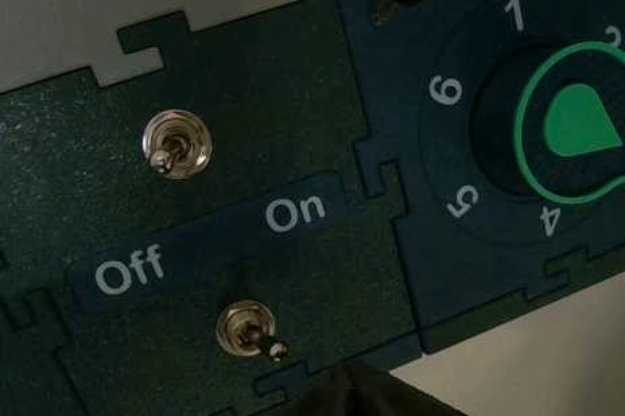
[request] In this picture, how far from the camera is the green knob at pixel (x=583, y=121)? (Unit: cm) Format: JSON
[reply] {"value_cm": 15.2}
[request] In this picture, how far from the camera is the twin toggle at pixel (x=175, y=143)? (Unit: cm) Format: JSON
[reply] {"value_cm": 14.7}
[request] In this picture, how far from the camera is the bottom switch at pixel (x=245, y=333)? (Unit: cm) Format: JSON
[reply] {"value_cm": 16.2}
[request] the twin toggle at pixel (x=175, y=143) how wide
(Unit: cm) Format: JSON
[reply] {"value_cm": 1.8}
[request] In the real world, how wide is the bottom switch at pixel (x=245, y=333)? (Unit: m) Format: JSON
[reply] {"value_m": 0.017}
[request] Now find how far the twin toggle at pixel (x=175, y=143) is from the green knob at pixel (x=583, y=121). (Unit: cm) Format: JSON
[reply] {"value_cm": 10.6}
